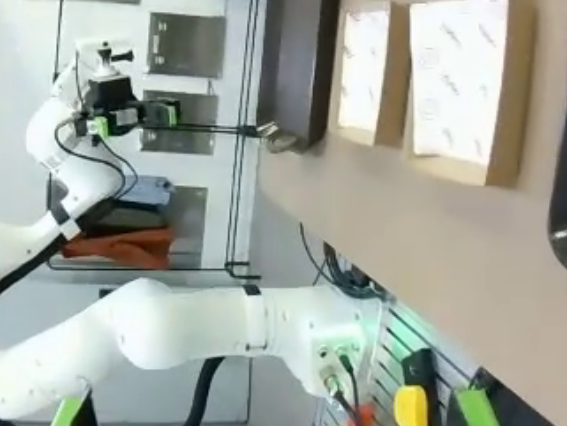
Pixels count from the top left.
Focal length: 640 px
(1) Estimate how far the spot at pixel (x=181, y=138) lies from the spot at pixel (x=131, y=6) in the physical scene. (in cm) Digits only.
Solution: 96.9
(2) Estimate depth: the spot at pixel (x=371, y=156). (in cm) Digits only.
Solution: 68.4
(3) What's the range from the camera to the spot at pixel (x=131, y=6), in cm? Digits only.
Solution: 407.6
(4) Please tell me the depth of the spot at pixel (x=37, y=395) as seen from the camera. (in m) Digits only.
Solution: 0.886
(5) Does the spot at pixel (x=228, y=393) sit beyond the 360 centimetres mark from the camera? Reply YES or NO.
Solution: YES
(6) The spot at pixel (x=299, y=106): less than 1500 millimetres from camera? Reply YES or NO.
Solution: YES
